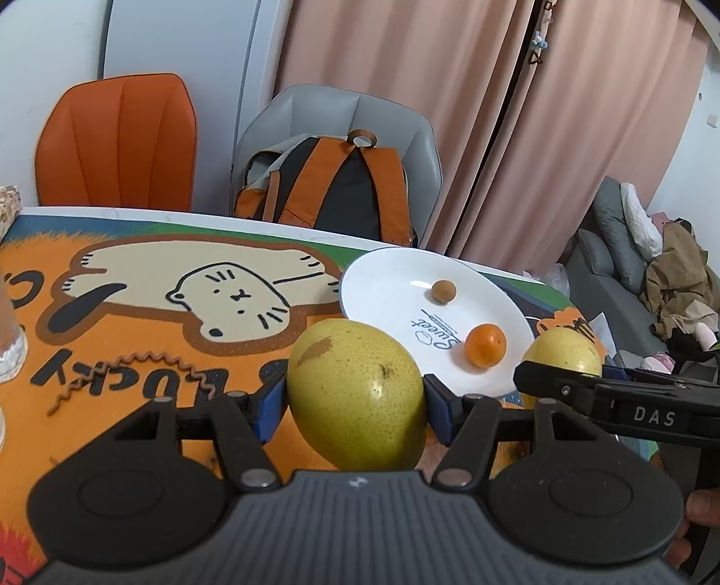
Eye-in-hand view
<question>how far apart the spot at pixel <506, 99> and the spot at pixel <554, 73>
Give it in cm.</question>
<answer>Approx. 30.7 cm</answer>
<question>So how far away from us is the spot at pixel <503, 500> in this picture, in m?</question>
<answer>Approx. 0.050 m</answer>
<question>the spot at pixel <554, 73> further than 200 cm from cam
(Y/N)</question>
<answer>N</answer>
